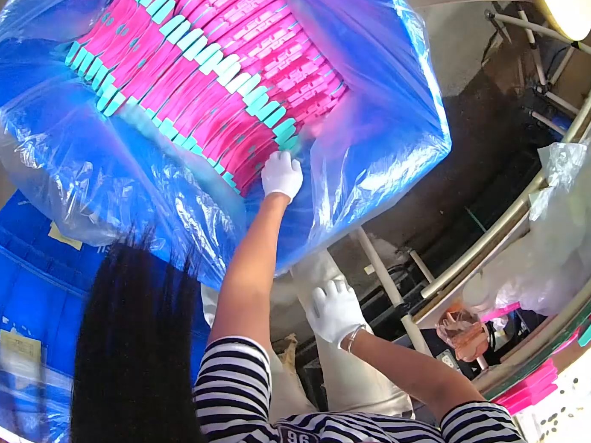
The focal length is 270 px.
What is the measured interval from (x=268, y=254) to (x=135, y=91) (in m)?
0.451

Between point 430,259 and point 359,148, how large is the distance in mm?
1139

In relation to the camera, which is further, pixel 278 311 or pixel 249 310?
pixel 278 311

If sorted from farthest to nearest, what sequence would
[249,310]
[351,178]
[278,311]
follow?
[278,311], [351,178], [249,310]

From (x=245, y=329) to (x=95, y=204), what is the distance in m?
0.289

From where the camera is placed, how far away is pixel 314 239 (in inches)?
18.39

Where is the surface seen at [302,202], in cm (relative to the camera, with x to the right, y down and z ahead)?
(1.4, -3.7, 53.4)

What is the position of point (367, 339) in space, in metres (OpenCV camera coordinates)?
(0.124, 0.205, 0.415)

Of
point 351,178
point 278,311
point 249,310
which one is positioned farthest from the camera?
point 278,311

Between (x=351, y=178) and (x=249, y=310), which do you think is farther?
(x=351, y=178)

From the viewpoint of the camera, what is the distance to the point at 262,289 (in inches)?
14.34

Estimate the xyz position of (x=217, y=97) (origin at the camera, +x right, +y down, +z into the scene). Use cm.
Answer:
(-17.7, -28.0, 53.2)

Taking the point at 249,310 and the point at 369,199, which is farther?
the point at 369,199

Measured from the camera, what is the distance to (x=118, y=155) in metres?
0.360

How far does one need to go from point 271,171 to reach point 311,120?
0.527 feet

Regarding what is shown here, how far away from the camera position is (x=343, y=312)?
465mm

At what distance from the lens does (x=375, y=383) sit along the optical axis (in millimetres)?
434

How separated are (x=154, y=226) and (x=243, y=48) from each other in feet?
1.345

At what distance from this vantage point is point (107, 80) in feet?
1.294

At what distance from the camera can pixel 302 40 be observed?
1.620 feet

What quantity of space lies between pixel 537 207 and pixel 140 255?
77.2 centimetres

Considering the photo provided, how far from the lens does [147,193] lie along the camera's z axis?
1.300 ft

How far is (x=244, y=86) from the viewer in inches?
19.96
